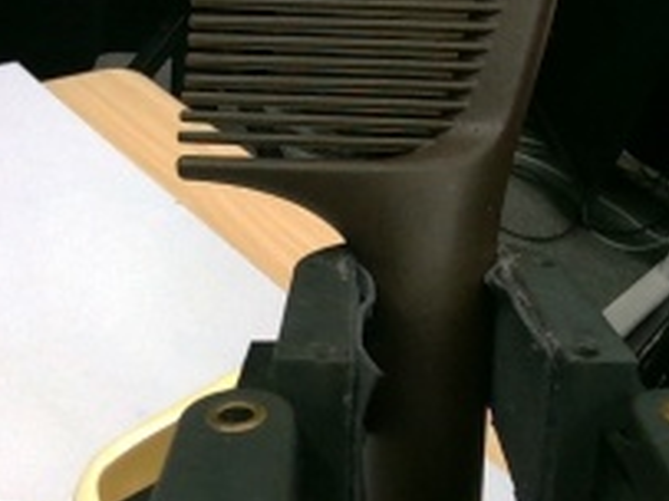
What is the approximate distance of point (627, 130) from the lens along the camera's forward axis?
1505 mm

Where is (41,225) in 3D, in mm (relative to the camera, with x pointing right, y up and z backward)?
(-166, 14, -414)

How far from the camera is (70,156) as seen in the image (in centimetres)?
47.1

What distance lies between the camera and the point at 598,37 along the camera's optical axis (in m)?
1.513

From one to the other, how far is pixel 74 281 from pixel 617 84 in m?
1.365

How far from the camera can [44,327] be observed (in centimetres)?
35.7

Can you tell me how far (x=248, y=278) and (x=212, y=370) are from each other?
0.072 m

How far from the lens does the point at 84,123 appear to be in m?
0.502

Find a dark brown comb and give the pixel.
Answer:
[393, 51]

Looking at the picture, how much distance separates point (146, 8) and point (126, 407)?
1.306 metres

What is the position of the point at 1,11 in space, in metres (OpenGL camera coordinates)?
(-0.556, 0.401, -1.227)

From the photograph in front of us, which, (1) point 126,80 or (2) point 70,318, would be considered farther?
(1) point 126,80

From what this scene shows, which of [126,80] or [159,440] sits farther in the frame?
[126,80]

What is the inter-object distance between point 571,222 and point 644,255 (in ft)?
0.605

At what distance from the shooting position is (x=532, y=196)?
1.783 meters

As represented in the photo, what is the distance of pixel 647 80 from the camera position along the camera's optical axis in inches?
55.26

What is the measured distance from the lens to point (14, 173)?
0.446 meters

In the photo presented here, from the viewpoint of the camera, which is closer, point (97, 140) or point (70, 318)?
point (70, 318)
